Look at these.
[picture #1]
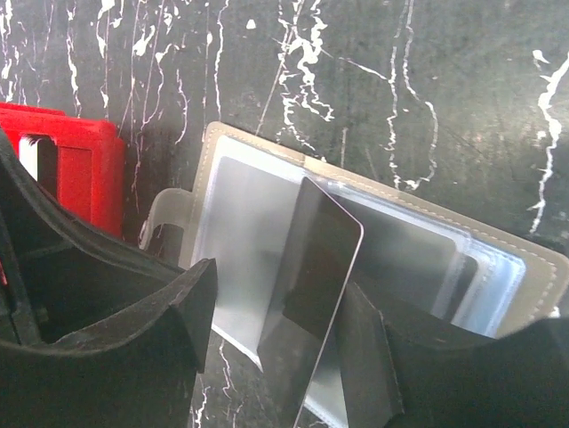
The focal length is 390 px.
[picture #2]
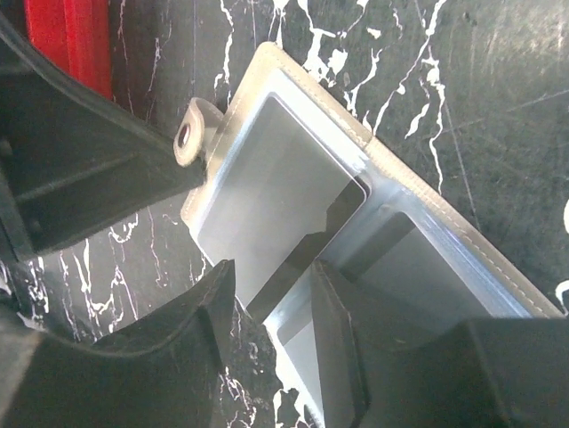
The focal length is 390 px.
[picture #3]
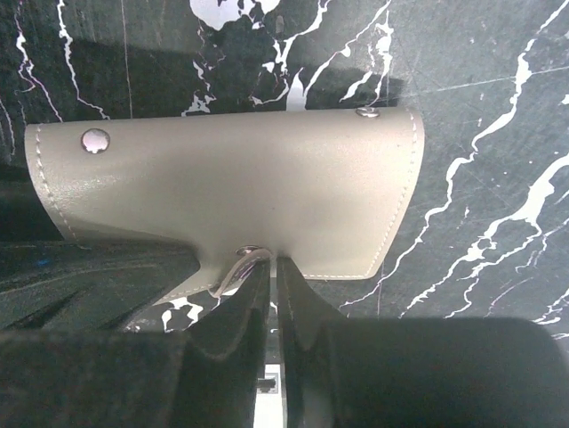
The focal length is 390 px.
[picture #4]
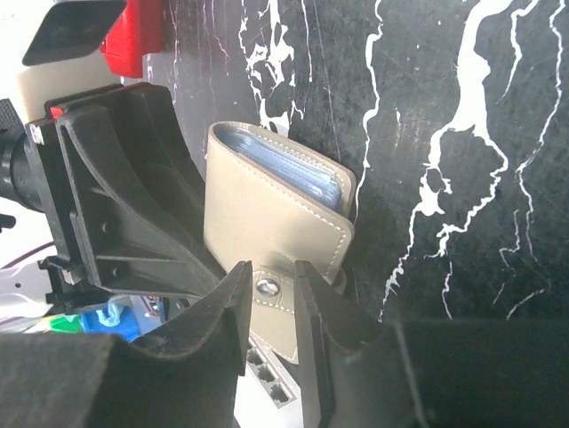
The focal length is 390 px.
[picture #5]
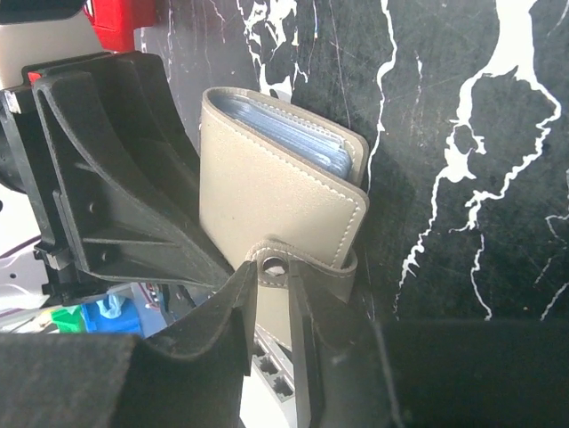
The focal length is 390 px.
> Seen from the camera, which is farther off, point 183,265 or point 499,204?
point 183,265
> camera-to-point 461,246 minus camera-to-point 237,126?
-3.1 centimetres
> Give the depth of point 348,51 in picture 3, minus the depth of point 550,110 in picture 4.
2.2 centimetres
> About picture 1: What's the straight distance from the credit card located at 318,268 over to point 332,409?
7.3 centimetres
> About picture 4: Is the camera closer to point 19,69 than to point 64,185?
yes
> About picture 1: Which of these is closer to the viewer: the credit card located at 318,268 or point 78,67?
the credit card located at 318,268
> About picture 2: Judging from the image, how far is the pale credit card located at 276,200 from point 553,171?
9.5 centimetres
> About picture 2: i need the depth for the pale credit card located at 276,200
16.2 centimetres
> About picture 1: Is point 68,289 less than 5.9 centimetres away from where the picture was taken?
no
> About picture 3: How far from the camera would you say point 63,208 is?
9.6 centimetres
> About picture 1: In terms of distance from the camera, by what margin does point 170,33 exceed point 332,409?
4.0 centimetres
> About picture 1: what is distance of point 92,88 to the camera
25.6 centimetres
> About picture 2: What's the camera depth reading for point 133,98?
21.3 centimetres
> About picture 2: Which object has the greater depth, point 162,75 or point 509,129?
point 162,75
